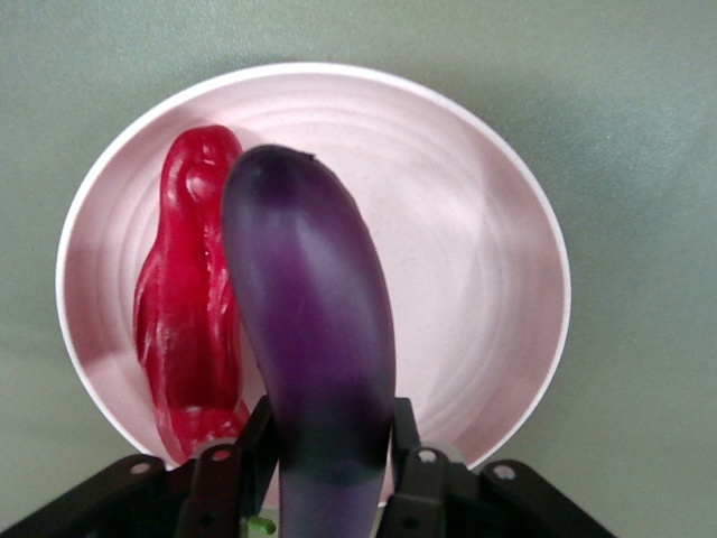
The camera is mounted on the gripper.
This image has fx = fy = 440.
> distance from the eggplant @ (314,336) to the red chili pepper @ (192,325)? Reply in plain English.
Measured in 3D, the distance from the eggplant @ (314,336) to the red chili pepper @ (192,325) is 6.5 centimeters.
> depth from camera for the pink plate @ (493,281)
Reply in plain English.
The camera sees the pink plate @ (493,281) at a depth of 18.3 centimeters.
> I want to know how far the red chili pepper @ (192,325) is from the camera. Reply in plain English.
The scene depth at the red chili pepper @ (192,325) is 15.4 centimeters.
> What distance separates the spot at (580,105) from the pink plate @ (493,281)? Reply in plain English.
Taking depth into account, the spot at (580,105) and the pink plate @ (493,281) are 7.6 centimeters apart.
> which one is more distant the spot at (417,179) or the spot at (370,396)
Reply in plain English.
In this photo, of the spot at (417,179) and the spot at (370,396), the more distant one is the spot at (417,179).
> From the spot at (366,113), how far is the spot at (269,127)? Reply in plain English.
From the spot at (366,113) to the spot at (269,127) it is 3.6 centimeters.
